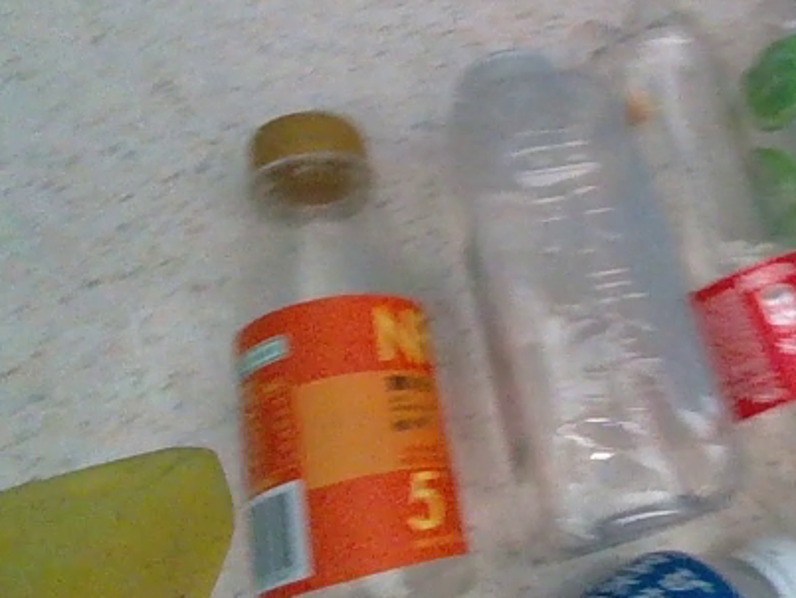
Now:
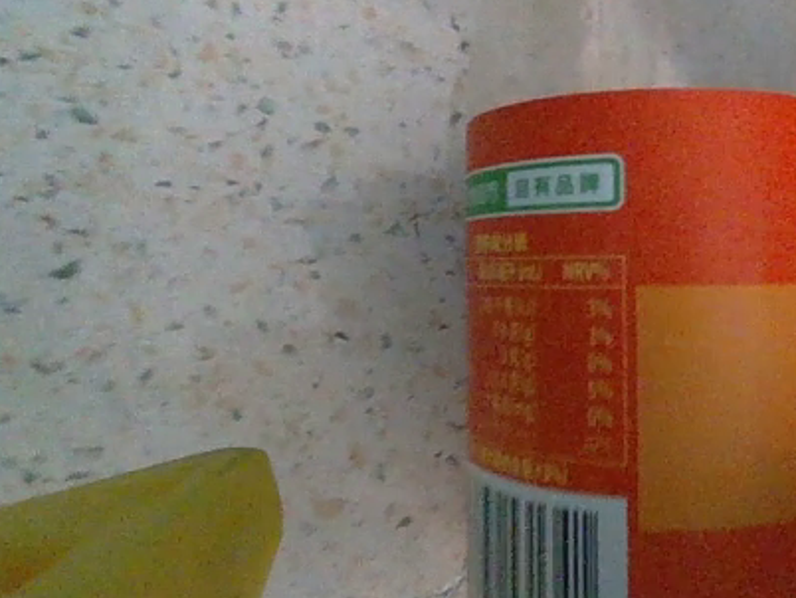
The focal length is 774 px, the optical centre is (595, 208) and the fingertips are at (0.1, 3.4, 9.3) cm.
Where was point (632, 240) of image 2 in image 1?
[292, 367]
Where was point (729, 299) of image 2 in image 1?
[336, 383]
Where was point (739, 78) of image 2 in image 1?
[342, 292]
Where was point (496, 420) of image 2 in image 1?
[252, 472]
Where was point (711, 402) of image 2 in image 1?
[332, 429]
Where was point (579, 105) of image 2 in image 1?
[269, 317]
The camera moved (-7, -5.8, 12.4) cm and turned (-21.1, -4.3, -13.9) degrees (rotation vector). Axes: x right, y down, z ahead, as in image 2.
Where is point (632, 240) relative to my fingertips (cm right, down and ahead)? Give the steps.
Same point in image 1: (292, 367)
Lens distortion: small
With the camera's turn undone = (292, 367) rotated by (21.1, 4.3, 13.9) degrees = (361, 11)
Disparity in x = 361 - 632 = -271 px
Pixels from centre = 361 - 595 = -234 px
Depth = (focal length * move right - pixels from centre * move ahead) / disparity = (774 * (-7) - (-234) * 12.4) / (-271) = (-5418 - (-2901.6)) / (-271) = -2516.4 / (-271) = 9.3 cm
Right of the camera = (x - centre x) * depth / focal length = (632 - 595) * 9.3 / 774 = 0.4 cm
Down from the camera = (y - centre y) * depth / focal length = (240 - 208) * 9.3 / 774 = 0.4 cm
Offset = (right, down, depth) - fingertips = (0.4, 0.4, 9.3) - (0.1, 3.4, 9.3) = (0.3, -3.0, 0.0) cm
Would closing now pinch that exact spot? no
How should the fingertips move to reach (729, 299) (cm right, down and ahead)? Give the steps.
Same point in image 1: (336, 383)
Lens distortion: small
With the camera's turn undone = (336, 383) rotated by (21.1, 4.3, 13.9) degrees = (400, 37)
Disparity in x = 400 - 729 = -329 px
Pixels from centre = 400 - 595 = -195 px
Depth = (focal length * move right - pixels from centre * move ahead) / disparity = (774 * (-7) - (-195) * 12.4) / (-329) = (-5418 - (-2418)) / (-329) = -3000 / (-329) = 9.1 cm
Right of the camera = (x - centre x) * depth / focal length = (729 - 595) * 9.1 / 774 = 1.6 cm
Down from the camera = (y - centre y) * depth / focal length = (299 - 208) * 9.1 / 774 = 1.1 cm
Offset = (right, down, depth) - fingertips = (1.6, 1.1, 9.1) - (0.1, 3.4, 9.3) = (1.5, -2.3, -0.2) cm
Would closing now pinch that exact spot? no
